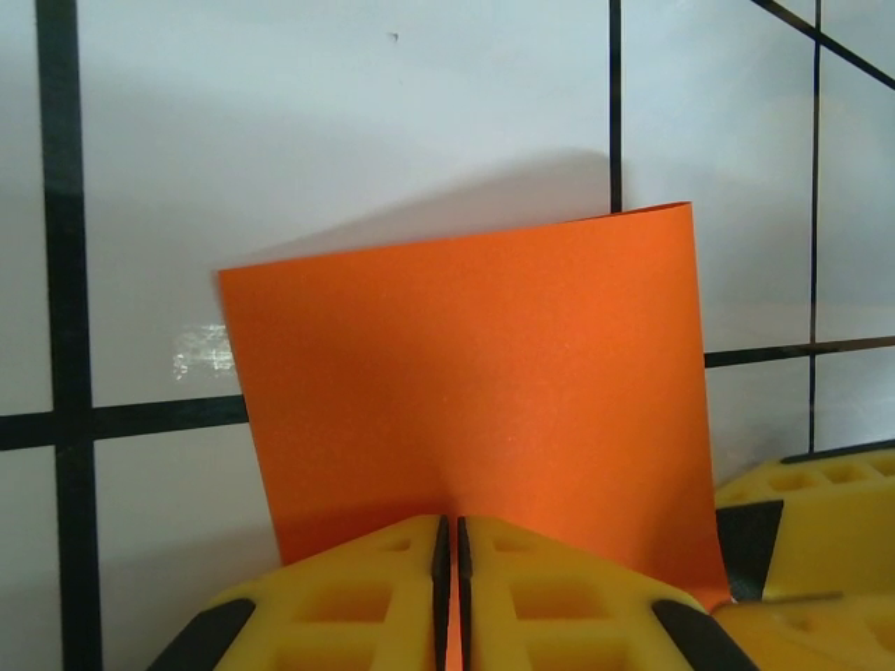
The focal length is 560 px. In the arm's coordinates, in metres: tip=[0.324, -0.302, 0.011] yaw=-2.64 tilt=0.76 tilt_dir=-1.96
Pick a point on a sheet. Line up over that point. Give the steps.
Sheet: pixel (470, 385)
Where the gripper would land: (442, 534)
Error right in the image ≈ 0.004 m
Error up in the image ≈ 0.026 m
Image right, in the arm's axes = (cos(yaw), sin(yaw)) = (cos(-2.64), sin(-2.64)) = (-0.877, -0.481)
Image up, in the arm's axes = (-sin(yaw), cos(yaw)) = (0.481, -0.877)
Move = error right * image right + error up * image up = 0.004 * (-0.877, -0.481) + 0.026 * (0.481, -0.877) = (0.009, -0.025) m
Target = tip + move = (0.324, -0.302) + (0.009, -0.025) = (0.333, -0.327) m
Length of the move = sqrt(0.009^2 + (-0.025)^2) = 0.027 m
Lined up before moving (within 0.02 m)? 0.027 >= 0.02, so no
